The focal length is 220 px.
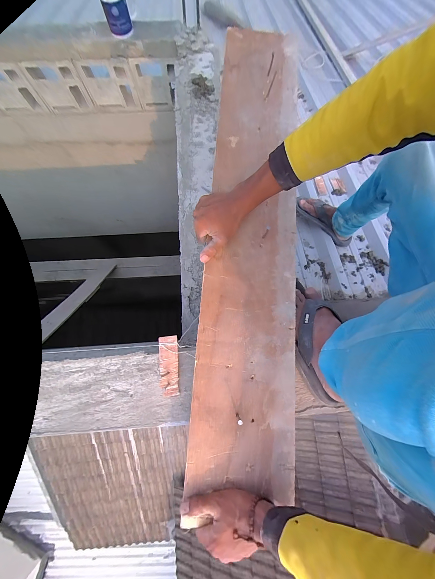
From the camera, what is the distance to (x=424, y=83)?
0.721 feet

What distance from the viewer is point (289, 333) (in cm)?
41.2

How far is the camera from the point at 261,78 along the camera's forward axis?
1.697ft

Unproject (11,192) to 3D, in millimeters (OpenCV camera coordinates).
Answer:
(-1438, -679, 1532)

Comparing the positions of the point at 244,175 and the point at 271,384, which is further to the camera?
the point at 244,175

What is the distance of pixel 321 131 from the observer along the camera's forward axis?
0.298m

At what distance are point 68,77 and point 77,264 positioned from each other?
1.540 m

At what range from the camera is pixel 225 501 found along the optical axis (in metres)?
0.327

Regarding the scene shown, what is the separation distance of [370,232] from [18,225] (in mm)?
2477

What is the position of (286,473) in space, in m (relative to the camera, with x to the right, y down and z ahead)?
(0.113, 0.302, 0.360)

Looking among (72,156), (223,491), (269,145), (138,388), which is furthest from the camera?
(72,156)

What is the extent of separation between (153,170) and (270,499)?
1655 millimetres

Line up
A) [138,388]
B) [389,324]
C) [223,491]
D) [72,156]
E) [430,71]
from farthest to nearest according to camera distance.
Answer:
[72,156], [138,388], [223,491], [430,71], [389,324]

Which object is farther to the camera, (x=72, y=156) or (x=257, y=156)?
(x=72, y=156)

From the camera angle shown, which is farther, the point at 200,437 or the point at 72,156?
the point at 72,156

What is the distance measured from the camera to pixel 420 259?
36.5 centimetres

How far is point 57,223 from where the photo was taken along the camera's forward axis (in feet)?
6.150

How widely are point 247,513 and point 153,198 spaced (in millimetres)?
1858

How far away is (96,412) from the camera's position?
432 mm

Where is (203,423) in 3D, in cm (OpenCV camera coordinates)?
(-2.4, 22.4, 36.9)

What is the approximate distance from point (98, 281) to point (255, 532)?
76.02 inches

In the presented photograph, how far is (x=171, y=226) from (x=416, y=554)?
2189 millimetres

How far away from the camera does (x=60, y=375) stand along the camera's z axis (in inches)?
17.51
